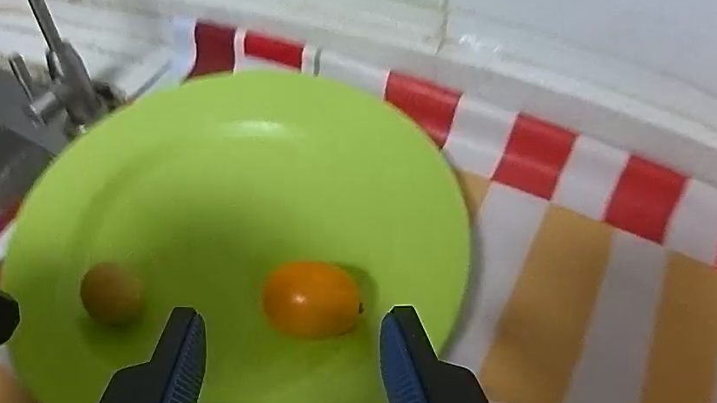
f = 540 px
Which vertical line of a 3x3 composition grid lies closer to the small brownish-yellow fruit at [112, 291]: left or right?
=> left
Does nudging the small brownish-yellow fruit at [112, 291] toward the left edge of the picture mean closing in on the orange kumquat sideways?
=> no
